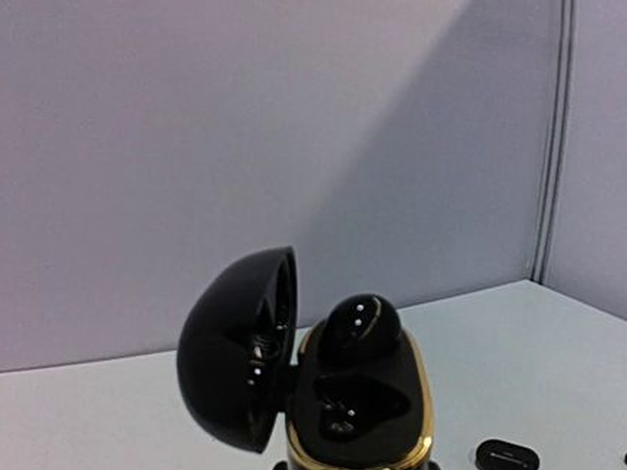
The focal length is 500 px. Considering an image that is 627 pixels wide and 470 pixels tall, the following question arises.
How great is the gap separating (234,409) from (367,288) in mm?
753

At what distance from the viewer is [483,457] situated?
0.446 meters

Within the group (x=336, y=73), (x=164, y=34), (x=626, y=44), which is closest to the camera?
(x=164, y=34)

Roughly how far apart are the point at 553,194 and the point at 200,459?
2.846 ft

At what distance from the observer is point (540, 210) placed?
0.991 meters

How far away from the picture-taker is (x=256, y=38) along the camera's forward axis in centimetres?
60.7

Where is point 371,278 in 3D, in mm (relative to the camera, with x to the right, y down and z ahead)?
(95, 70, 807)

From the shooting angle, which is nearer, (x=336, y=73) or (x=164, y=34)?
(x=164, y=34)

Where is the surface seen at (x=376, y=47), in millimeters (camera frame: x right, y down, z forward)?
(90, -276, 694)

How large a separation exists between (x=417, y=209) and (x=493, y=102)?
0.249 metres

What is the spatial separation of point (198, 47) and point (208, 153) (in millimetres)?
135

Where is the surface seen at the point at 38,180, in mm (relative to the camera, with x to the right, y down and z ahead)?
(-323, -62, 525)

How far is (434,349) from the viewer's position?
699 millimetres

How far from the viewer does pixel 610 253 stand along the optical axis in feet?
2.848

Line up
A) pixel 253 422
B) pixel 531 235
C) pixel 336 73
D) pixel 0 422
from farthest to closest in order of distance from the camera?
pixel 531 235
pixel 336 73
pixel 0 422
pixel 253 422

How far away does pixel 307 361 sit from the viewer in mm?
81

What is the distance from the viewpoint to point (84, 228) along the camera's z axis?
22.38 inches

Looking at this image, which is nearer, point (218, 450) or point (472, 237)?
point (218, 450)

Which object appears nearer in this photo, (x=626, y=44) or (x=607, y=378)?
(x=607, y=378)

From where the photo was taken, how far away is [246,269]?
9.0 centimetres

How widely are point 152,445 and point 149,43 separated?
45.1 centimetres

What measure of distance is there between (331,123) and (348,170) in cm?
7.7

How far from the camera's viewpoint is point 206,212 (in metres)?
0.641
